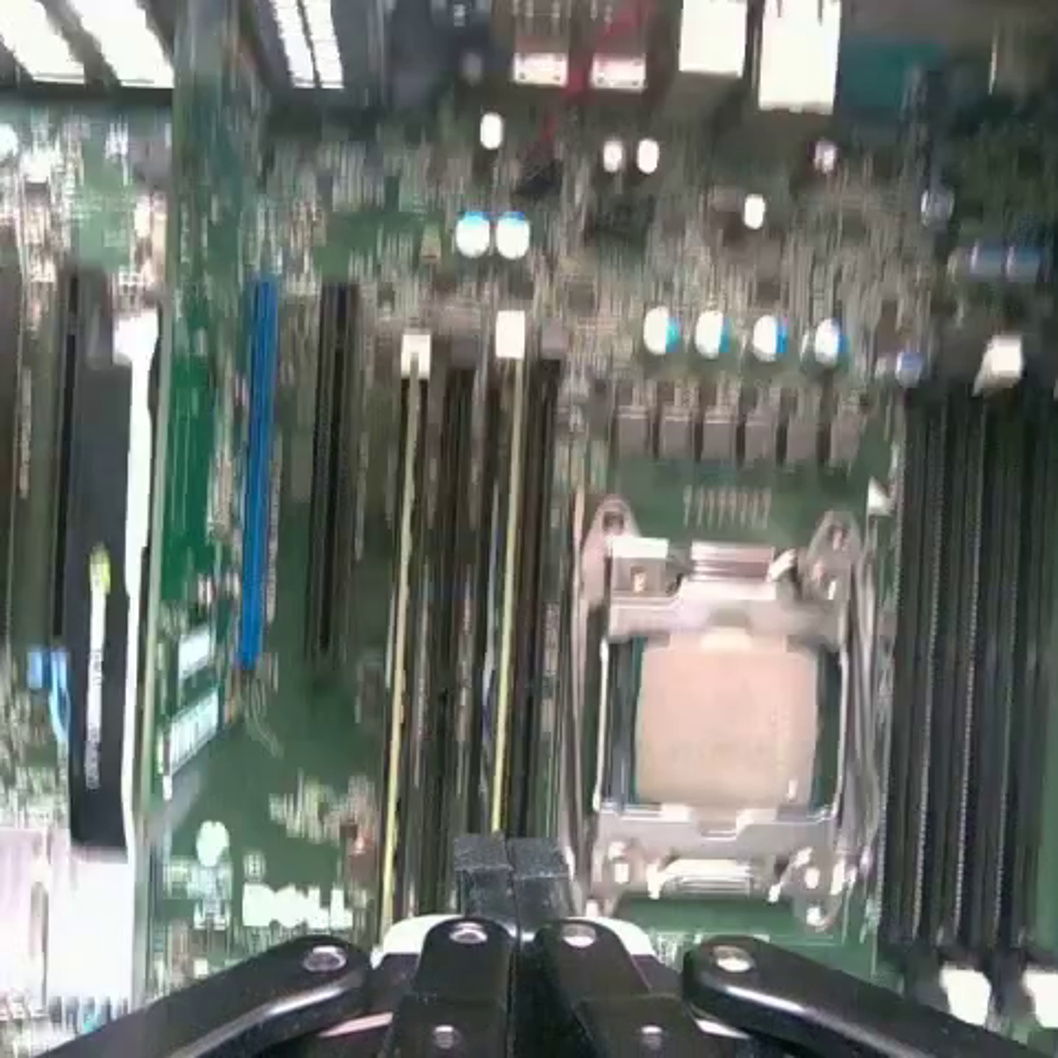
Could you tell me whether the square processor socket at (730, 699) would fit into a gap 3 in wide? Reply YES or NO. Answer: YES
